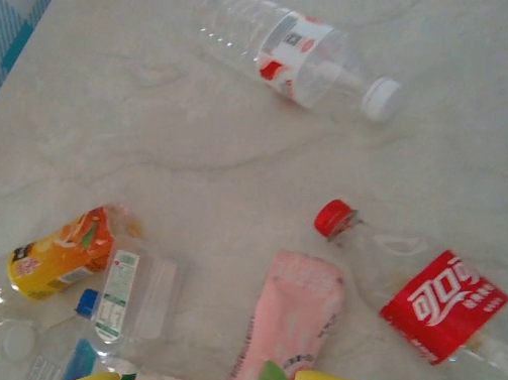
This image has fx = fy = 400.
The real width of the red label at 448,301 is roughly 0.059 m.
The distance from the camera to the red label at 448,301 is 0.239 m.
